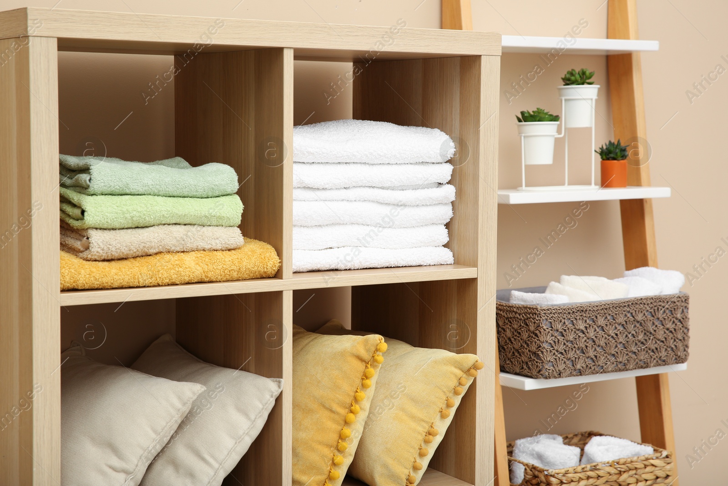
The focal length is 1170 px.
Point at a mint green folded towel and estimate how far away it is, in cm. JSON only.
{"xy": [147, 211], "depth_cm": 165.5}
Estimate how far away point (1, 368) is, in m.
1.667
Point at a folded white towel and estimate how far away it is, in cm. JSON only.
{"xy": [379, 195], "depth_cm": 186.1}
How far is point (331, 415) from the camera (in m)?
1.803
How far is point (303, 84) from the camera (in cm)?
217.2
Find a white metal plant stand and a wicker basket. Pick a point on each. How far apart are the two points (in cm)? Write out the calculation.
White metal plant stand: pixel (565, 150), depth ≈ 243.0 cm
Wicker basket: pixel (592, 335), depth ≈ 210.9 cm
Gap in the image plane ≈ 35.6 cm
Depth gap = 243.0 - 210.9 = 32.1 cm
Total distance = √(gap in the image plane² + depth gap²) = √(35.6² + 32.1²) = 47.9 cm
